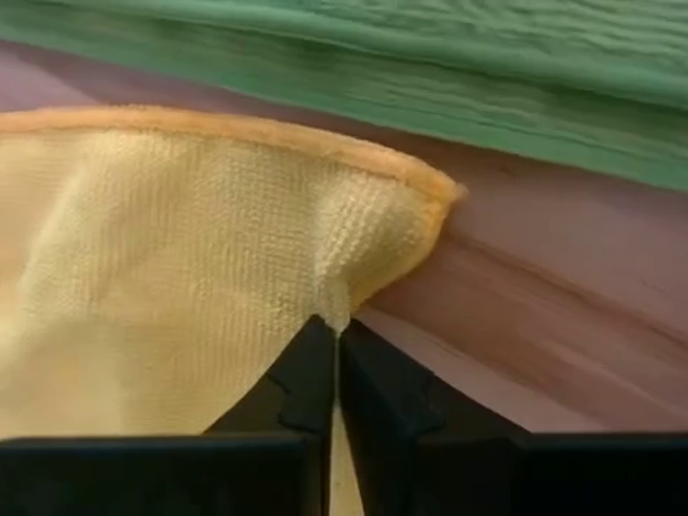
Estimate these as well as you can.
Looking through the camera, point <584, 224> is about 8.7 centimetres away.
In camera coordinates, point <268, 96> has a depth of 9.5 centimetres.
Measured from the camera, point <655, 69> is 7.7 centimetres away.
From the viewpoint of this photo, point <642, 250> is 8.5 centimetres away.
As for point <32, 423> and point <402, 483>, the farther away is point <32, 423>.
